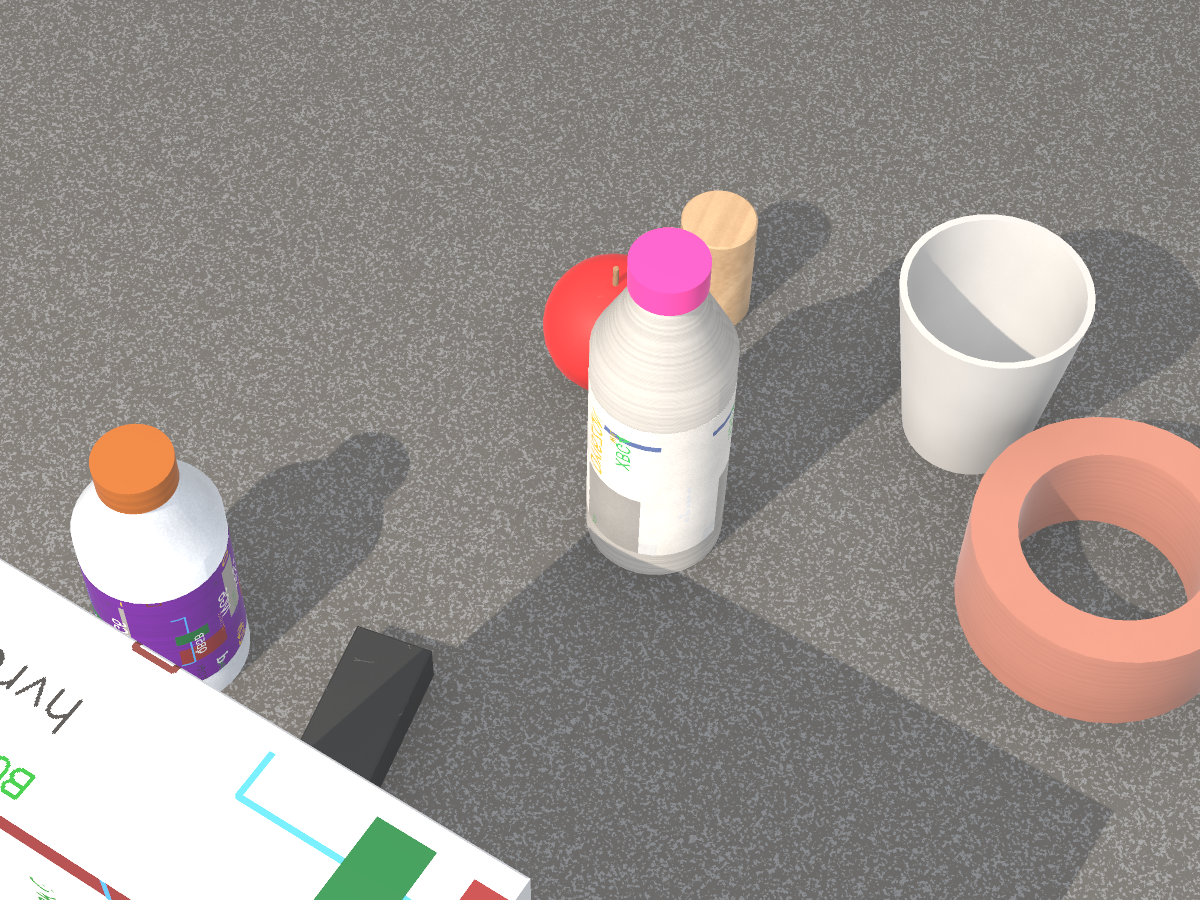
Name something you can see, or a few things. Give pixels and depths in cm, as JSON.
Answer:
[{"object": "box", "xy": [370, 703], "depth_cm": 92.7}]

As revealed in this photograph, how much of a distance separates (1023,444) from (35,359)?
418mm

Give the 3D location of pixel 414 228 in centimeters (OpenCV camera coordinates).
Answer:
(-8.3, -9.9, 108.6)

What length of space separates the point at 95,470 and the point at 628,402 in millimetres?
193

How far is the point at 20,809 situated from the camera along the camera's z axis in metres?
0.602

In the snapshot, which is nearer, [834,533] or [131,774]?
[131,774]

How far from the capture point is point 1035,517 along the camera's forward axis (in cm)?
98.8

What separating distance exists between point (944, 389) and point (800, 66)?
24.4cm

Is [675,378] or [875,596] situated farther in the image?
[875,596]

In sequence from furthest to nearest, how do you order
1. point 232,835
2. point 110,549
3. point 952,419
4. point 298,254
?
point 298,254
point 952,419
point 110,549
point 232,835

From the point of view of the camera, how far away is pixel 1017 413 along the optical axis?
0.971 meters

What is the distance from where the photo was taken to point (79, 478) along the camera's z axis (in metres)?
1.008

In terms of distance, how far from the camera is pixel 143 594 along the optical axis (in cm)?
87.9

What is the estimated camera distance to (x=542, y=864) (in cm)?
91.4

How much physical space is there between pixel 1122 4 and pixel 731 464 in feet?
1.091

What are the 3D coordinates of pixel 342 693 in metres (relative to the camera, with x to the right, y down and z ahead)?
(-0.098, 0.093, 0.930)

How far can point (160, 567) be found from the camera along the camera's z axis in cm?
87.2

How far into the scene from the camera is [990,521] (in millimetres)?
946
